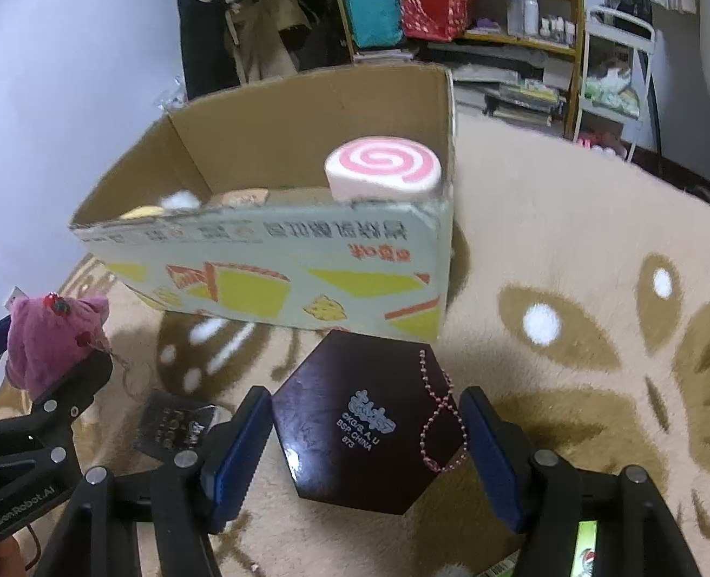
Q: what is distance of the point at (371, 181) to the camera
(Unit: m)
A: 0.202 metres
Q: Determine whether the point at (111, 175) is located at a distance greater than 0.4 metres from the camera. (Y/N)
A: N
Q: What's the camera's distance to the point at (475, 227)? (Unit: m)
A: 0.239 metres
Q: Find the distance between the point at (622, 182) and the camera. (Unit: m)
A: 0.249 metres
